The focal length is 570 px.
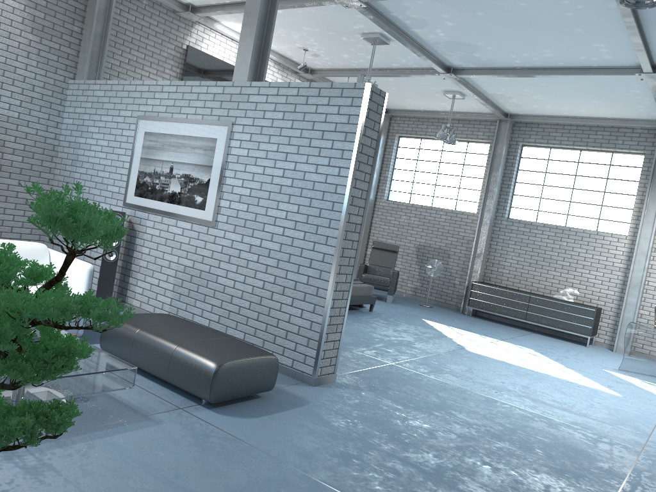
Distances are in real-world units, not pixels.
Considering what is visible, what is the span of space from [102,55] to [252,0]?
2.75 metres

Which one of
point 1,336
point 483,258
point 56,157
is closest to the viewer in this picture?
point 1,336

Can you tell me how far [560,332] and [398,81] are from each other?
17.9 feet

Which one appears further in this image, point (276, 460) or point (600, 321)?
point (600, 321)

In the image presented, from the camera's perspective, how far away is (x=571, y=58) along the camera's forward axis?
7.44 metres

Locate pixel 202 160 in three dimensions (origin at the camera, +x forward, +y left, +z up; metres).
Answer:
(5.59, 1.23, 0.84)

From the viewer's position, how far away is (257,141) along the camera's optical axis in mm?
5206

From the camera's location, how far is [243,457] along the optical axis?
312 cm

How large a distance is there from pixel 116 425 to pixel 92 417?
0.17 meters

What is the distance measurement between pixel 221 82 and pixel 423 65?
14.5ft

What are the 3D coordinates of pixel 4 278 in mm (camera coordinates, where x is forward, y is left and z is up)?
(1370, 781, -80)

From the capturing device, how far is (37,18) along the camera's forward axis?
6717 mm

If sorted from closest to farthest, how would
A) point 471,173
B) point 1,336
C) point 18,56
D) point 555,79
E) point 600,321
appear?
point 1,336 → point 18,56 → point 555,79 → point 600,321 → point 471,173

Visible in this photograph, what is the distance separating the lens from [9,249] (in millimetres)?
1511

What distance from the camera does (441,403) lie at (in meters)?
4.84

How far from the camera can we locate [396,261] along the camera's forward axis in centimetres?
1145

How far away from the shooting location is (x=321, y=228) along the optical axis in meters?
4.72

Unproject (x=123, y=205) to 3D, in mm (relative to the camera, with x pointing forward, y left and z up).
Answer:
(6281, 2256, 443)

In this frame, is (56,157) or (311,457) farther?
(56,157)

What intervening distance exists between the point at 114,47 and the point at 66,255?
712 centimetres

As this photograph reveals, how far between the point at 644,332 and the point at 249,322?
601 cm

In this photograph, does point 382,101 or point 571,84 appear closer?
point 382,101

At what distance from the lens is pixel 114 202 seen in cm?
642
